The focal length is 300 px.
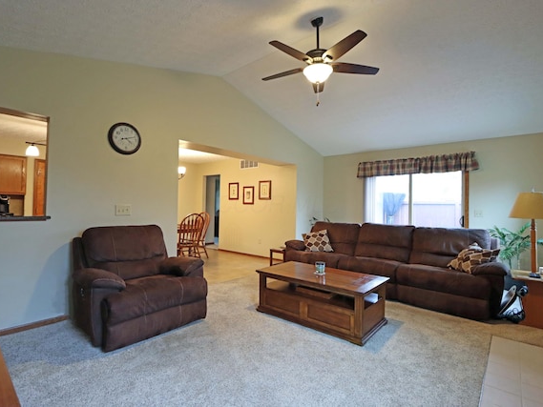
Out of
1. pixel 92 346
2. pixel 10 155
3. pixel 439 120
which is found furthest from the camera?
pixel 10 155

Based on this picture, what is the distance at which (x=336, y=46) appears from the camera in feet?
7.96

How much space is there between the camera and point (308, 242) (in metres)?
4.82

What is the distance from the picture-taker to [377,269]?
382 cm

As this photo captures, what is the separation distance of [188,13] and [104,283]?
2287 millimetres

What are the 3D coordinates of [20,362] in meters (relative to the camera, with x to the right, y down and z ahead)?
(-1.84, 1.17, 2.22)

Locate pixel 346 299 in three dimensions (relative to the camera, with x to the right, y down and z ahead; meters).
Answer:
(0.73, 0.93, 2.87)

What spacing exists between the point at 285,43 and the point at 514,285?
4.19 meters

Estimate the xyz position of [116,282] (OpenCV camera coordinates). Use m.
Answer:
(-1.26, 0.65, 2.46)

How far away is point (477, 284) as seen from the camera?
10.1 feet

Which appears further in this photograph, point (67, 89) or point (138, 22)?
point (67, 89)

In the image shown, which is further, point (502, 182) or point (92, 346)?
point (502, 182)

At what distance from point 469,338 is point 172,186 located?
360cm

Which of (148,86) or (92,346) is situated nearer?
(92,346)

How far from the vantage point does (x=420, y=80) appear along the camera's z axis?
144 inches

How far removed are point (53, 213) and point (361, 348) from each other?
3.15 meters

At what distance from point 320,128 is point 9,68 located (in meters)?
4.19

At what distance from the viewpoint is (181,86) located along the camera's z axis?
3.92 metres

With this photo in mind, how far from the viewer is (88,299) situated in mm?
2395

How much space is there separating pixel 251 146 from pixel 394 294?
119 inches

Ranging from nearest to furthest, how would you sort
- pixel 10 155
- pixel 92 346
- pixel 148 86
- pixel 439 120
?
pixel 92 346, pixel 148 86, pixel 439 120, pixel 10 155

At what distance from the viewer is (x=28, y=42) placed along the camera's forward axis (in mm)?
2690

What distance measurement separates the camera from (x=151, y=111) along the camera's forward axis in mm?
3648
